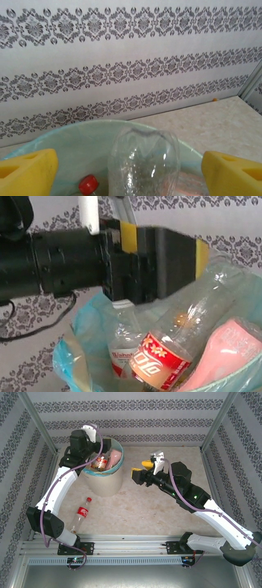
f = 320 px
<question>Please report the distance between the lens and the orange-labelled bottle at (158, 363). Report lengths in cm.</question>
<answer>34.7</answer>
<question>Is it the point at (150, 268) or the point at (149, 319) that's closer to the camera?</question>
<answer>point at (150, 268)</answer>
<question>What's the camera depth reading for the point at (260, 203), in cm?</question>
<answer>61.5</answer>
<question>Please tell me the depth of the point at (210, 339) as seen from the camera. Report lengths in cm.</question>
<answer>32.6</answer>
